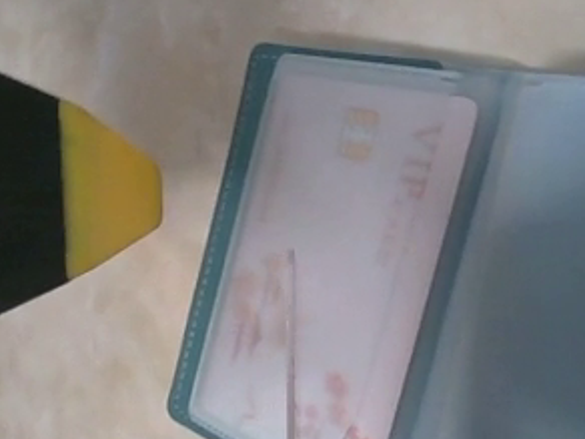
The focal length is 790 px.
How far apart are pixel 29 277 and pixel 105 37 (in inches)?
5.88

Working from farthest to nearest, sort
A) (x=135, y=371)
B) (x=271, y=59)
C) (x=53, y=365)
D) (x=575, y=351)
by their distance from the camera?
(x=53, y=365)
(x=135, y=371)
(x=271, y=59)
(x=575, y=351)

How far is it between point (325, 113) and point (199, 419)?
8.4cm

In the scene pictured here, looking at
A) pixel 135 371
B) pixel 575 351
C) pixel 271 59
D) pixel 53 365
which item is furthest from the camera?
pixel 53 365

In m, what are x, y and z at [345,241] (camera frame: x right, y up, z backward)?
(0.012, -0.005, -0.180)

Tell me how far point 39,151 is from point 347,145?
0.069 meters

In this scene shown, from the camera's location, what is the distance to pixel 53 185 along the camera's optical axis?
15.4cm

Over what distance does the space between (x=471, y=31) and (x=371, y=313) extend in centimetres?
6.6

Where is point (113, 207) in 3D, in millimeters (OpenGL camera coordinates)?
(-38, 2, -166)

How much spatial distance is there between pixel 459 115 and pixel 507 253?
0.032 metres

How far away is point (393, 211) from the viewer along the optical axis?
172 millimetres

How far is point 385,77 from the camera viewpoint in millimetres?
181

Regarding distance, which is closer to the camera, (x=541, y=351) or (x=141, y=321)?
(x=541, y=351)

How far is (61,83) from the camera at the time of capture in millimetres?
295

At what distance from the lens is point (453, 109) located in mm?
166

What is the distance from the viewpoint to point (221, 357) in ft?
0.659

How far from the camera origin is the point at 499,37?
6.70 inches

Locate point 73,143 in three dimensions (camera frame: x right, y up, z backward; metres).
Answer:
(-0.043, 0.015, -0.157)

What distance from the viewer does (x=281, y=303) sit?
19.0 cm

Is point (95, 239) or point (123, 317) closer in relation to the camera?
point (95, 239)

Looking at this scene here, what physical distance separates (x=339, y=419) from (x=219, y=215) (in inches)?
2.63

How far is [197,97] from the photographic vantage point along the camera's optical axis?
0.782 ft

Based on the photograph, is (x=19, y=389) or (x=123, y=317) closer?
(x=123, y=317)
